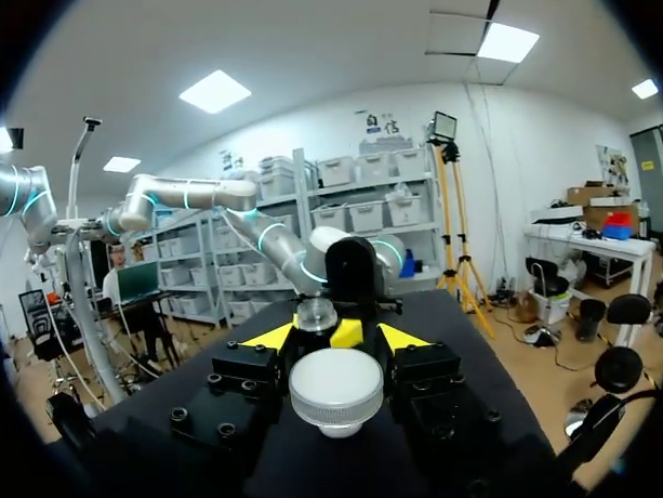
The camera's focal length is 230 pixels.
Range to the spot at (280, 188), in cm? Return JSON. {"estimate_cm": 198.0}
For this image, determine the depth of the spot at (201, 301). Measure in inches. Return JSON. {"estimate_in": 97.2}
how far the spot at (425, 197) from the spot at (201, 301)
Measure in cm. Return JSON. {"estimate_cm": 278.8}
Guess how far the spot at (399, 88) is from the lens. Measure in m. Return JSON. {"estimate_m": 2.045}
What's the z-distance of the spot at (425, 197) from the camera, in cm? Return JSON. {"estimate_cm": 195.0}
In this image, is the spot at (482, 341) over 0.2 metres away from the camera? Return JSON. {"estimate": true}
